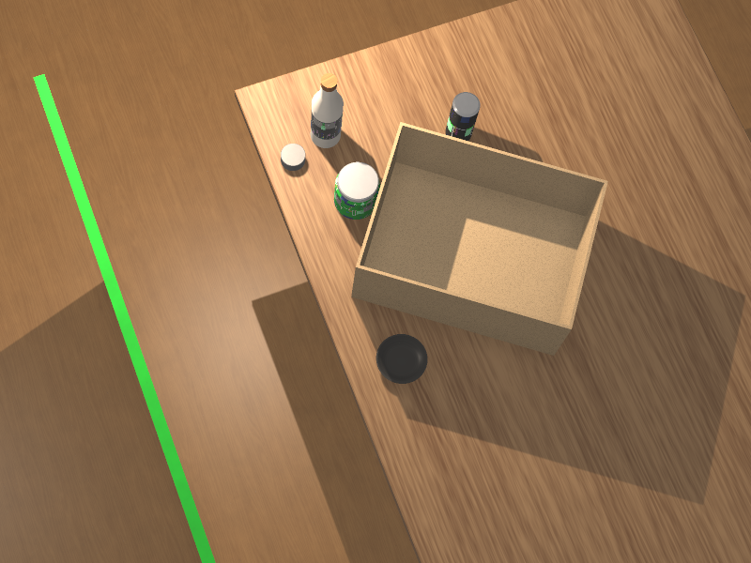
(1) What's the depth of the cylinder @ (x=293, y=157) in this frame?
Solution: 2.68 meters
(2) Estimate the real-world distance between the jar @ (x=356, y=190) and the cylinder @ (x=293, y=157).
Solution: 0.17 meters
(3) If you stretched a string from the bowl @ (x=402, y=358) straight to the bottle @ (x=327, y=114), how long would it be?
Solution: 0.48 meters
(4) How far does the camera sit from the jar @ (x=356, y=190)?
Solution: 2.59 meters
(5) Quick sanity check: the bottle @ (x=327, y=114) more than 4.9 meters out from the camera? True or false?
Solution: false
(6) Tell me how far into the scene the bowl @ (x=402, y=358) sits, measured from the camera.
Solution: 2.59 meters
